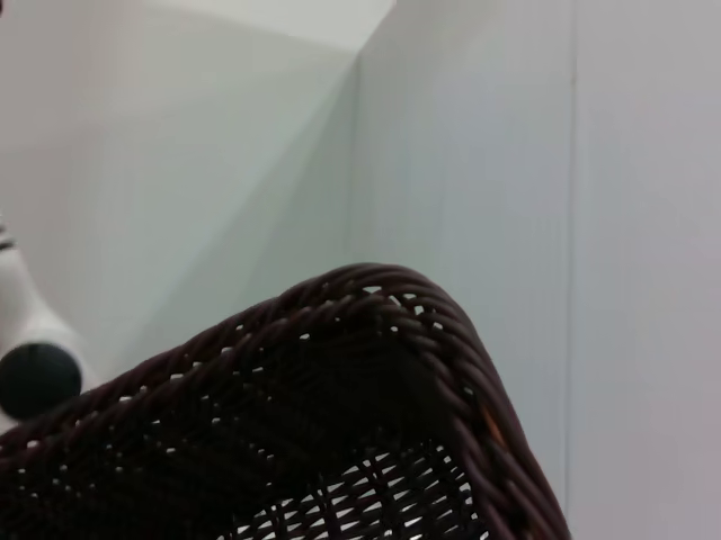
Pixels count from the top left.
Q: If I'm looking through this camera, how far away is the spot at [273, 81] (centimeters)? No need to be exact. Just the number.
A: 176
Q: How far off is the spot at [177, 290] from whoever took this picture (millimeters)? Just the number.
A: 1598
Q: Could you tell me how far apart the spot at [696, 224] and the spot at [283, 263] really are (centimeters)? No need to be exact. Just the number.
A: 114
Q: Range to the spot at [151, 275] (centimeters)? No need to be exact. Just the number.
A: 158
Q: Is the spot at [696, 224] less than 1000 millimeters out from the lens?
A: yes
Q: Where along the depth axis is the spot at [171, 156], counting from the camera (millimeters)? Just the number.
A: 1631
